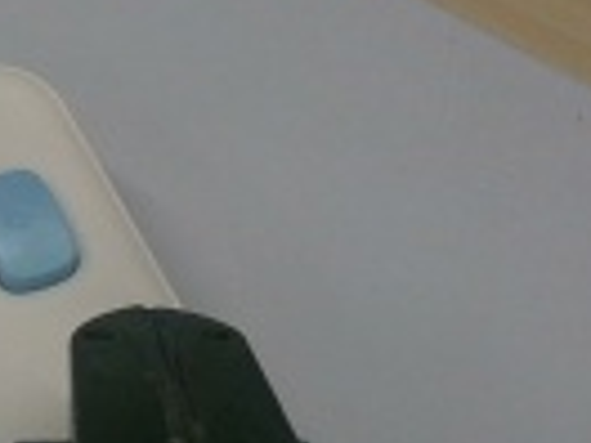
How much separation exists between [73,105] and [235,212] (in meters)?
0.037

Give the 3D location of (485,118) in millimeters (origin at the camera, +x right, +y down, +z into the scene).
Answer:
(35, -19, 207)

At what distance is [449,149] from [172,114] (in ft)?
0.175

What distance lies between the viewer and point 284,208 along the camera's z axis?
0.592 ft

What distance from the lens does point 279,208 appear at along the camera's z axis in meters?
0.180

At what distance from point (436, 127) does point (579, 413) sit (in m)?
0.062

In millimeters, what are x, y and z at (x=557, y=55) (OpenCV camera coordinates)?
(60, -39, 261)

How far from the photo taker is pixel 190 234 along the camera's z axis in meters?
0.172

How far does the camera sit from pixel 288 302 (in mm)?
169

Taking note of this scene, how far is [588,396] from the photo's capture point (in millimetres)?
173

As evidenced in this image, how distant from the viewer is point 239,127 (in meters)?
0.190

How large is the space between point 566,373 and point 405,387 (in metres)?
0.028

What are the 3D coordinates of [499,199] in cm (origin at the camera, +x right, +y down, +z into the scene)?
(3.6, -0.3, 19.5)

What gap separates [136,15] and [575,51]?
0.379ft

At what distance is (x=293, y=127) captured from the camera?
0.193m

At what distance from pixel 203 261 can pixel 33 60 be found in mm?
55

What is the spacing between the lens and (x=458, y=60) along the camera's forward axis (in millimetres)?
215

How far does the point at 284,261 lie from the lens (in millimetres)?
174
